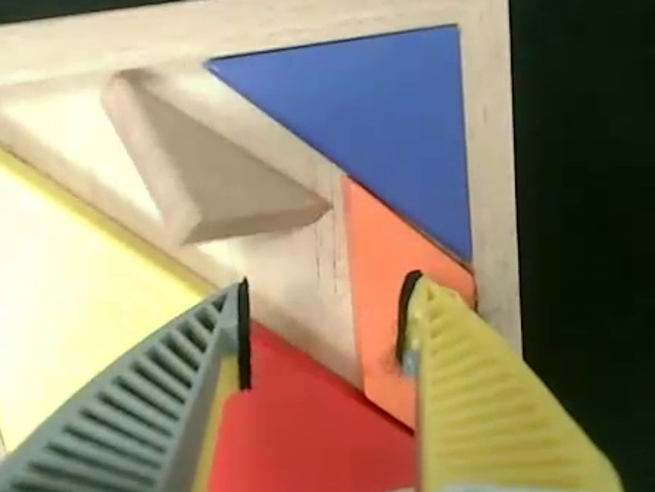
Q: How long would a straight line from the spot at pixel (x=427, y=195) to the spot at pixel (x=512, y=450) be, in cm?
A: 6.3
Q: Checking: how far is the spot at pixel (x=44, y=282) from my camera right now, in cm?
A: 13.4
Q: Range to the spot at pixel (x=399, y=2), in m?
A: 0.126
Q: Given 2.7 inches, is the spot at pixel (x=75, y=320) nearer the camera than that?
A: nope
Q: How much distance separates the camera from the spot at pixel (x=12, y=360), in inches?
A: 5.4
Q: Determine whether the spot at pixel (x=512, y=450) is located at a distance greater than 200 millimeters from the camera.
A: nope
